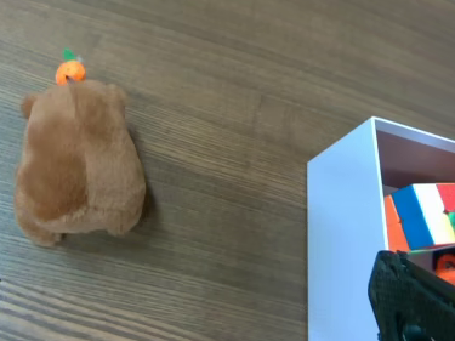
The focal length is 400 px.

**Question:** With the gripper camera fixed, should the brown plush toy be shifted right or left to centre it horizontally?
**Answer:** right

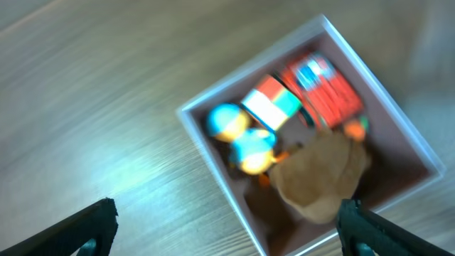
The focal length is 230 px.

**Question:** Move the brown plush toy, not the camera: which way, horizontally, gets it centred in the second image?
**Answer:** left

